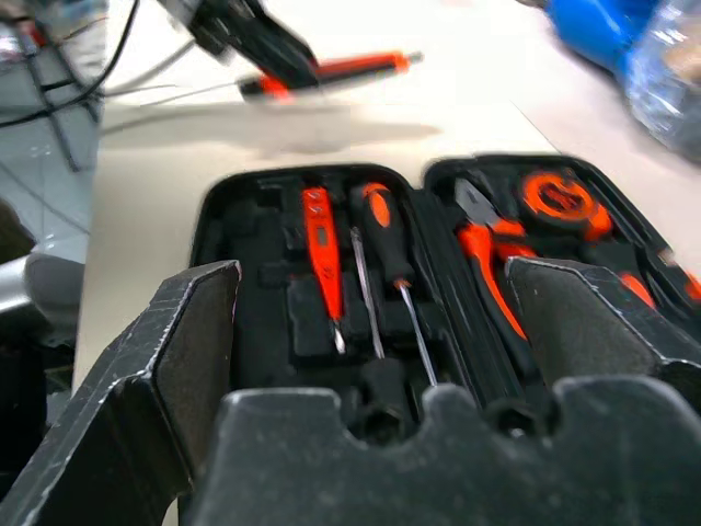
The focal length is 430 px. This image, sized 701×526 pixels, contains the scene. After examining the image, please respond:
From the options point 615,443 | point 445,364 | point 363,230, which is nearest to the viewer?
point 615,443

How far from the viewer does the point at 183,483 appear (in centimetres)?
6.5

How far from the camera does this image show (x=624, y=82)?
0.412 metres

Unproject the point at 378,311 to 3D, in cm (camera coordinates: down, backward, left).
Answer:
(2.9, -23.6, -1.6)

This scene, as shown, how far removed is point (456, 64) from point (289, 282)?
0.344 meters

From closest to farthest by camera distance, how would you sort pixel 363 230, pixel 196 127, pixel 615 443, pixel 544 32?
pixel 615 443 → pixel 363 230 → pixel 196 127 → pixel 544 32

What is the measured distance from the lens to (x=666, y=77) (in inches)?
14.02

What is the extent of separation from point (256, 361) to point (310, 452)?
183 millimetres

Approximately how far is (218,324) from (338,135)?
0.968 feet

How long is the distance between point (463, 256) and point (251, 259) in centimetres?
12.6

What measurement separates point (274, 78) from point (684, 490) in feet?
1.096

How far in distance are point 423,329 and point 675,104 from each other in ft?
0.993

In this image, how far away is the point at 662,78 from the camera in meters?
0.358

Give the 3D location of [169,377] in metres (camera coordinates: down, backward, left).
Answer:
(0.017, -0.061, 0.025)

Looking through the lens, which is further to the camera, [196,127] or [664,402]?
[196,127]

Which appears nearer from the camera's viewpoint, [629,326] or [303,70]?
[629,326]

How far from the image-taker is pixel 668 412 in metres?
0.046

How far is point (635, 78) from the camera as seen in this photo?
1.245ft

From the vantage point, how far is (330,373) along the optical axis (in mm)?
219

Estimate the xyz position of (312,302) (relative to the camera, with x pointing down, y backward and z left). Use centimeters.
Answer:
(2.4, -23.8, 1.9)

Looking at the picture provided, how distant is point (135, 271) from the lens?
0.827 feet

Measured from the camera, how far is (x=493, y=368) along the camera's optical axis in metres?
0.211

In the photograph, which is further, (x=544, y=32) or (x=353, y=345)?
(x=544, y=32)
